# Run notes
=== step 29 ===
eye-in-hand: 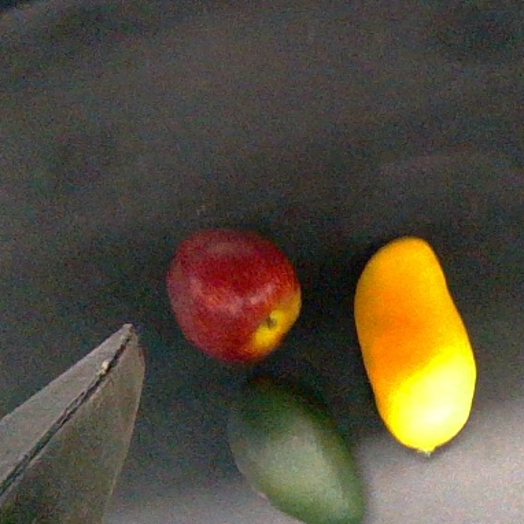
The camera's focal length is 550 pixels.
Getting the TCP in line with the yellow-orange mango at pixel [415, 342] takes 1.7 inches to the right and 4.5 inches down.
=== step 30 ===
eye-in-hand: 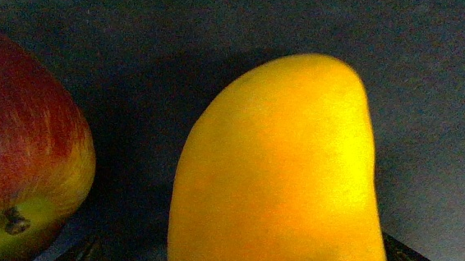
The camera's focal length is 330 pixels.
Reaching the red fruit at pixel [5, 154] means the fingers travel 2.2 inches to the left, 1.3 inches up and 0.3 inches back.
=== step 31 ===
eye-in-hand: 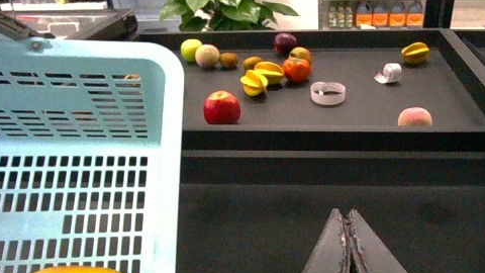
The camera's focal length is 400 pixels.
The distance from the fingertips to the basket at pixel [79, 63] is 14.1 inches.
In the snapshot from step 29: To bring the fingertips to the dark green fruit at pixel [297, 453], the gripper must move 0.5 inches to the left, 6.1 inches down and 3.6 inches forward.
